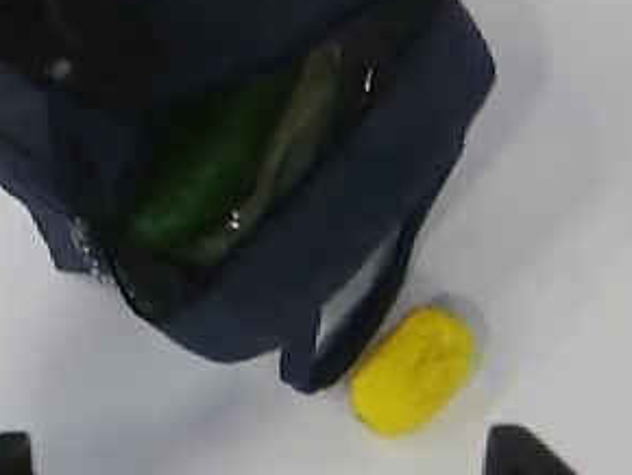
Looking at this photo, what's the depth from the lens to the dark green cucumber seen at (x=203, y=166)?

45.6 centimeters.

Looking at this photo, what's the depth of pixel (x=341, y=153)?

45.6 centimeters.

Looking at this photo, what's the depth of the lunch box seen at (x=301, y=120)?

47.5 centimeters.

